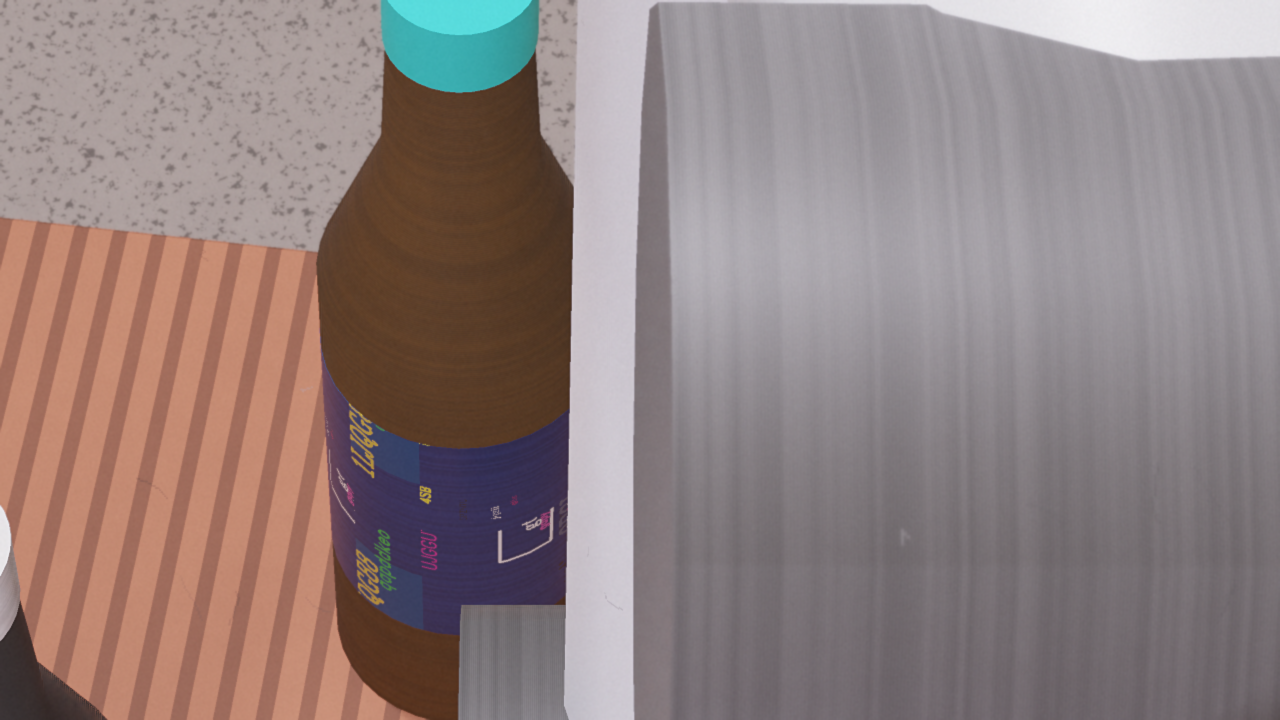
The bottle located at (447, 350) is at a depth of 0.798 meters.
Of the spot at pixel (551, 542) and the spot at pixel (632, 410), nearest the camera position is the spot at pixel (632, 410).
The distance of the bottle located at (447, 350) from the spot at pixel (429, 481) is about 0.045 meters.
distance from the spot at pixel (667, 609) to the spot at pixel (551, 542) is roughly 0.486 meters
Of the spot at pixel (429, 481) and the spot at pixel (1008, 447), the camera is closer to the spot at pixel (1008, 447).
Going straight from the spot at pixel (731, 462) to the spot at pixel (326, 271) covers 0.447 meters.
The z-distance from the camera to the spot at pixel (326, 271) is 0.812 meters.
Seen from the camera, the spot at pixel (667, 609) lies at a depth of 0.381 meters.
